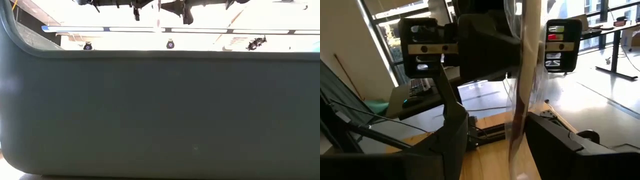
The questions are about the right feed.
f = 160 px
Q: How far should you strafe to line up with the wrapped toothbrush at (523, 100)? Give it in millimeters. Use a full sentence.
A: To line the gripper up with the wrapped toothbrush at (523, 100), it needs to move 13 mm to the right.
